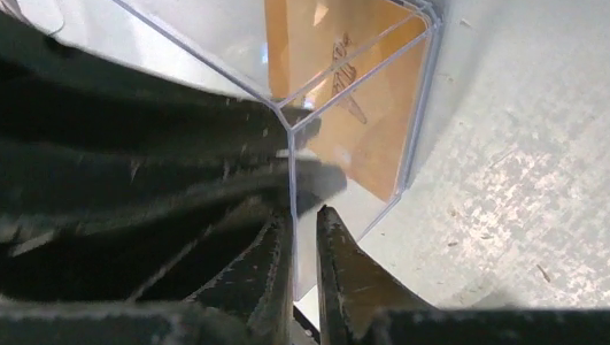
From the camera's viewpoint, is pixel <80, 253> closer in than pixel <379, 33>? Reply YES or NO.
YES
distance from pixel <80, 253> to pixel <7, 24>? Round it. Spell it out.
six centimetres
Pixel <362, 62> from pixel <456, 257>, distance? Round it. Spell it out.
nine centimetres
What's the camera depth reading for pixel <18, 306>? Round it. Spell it out.
three centimetres
Along the viewing direction, how far away is pixel <456, 257>? Round it. Spell it out.
twenty centimetres
Is pixel <89, 159> set back farther from the camera than pixel <362, 62>? Reply YES or NO.
NO
Pixel <7, 24> — depth? Round it. Spell it out.
eleven centimetres
